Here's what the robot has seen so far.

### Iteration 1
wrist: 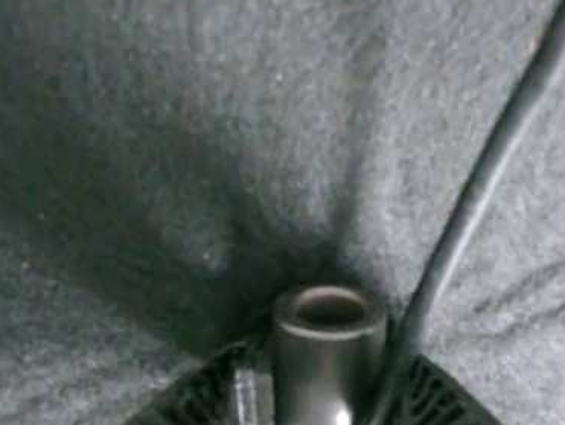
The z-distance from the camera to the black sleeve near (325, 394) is 107 millimetres.

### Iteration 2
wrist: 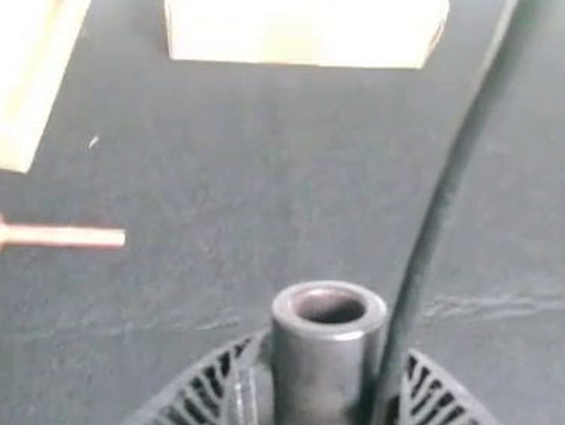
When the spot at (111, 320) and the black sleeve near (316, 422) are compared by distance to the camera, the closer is the black sleeve near (316, 422).
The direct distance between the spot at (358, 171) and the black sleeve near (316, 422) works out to 360 millimetres.
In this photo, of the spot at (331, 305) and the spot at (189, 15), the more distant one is the spot at (189, 15).

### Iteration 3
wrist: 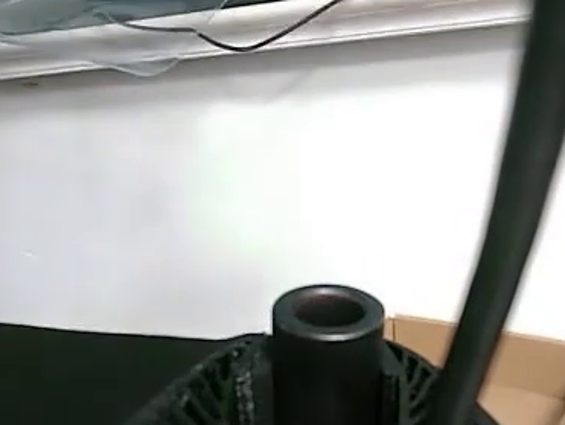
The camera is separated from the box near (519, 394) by 455 millimetres.
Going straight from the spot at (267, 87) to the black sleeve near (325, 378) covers 428 millimetres.
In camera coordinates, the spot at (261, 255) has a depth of 571 millimetres.

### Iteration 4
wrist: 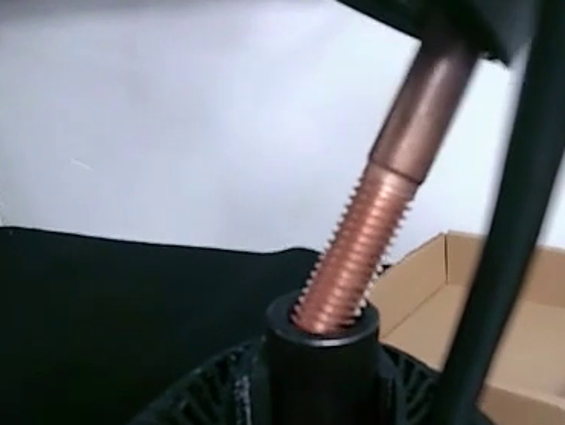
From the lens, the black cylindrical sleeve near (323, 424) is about 118 millimetres away.
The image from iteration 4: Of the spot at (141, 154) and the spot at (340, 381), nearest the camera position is the spot at (340, 381).
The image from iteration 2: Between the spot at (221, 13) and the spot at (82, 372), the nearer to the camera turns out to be the spot at (82, 372).
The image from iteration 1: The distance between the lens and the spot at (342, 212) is 109 millimetres.
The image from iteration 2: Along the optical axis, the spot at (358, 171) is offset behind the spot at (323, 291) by 344 millimetres.
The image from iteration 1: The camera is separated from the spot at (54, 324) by 121 millimetres.
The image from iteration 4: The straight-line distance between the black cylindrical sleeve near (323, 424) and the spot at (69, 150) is 604 millimetres.
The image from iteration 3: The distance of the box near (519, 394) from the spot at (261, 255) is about 230 millimetres.
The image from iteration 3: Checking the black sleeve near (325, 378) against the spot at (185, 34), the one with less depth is the black sleeve near (325, 378).
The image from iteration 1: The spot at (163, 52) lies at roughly 102 millimetres from the camera.
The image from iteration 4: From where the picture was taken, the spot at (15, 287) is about 673 millimetres away.
